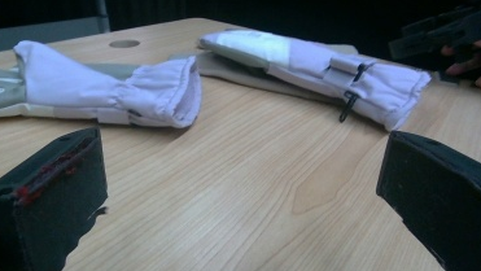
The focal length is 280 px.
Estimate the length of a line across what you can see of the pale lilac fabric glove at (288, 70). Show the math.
Actual size ~ 23.3 cm
Edge pixels: (199, 46), (415, 104)
Size in pixels = sqrt((415 - 199)**2 + (104 - 46)**2) = 224 px
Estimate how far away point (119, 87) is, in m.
0.237
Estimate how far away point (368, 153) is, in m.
0.225
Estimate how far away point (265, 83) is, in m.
0.323
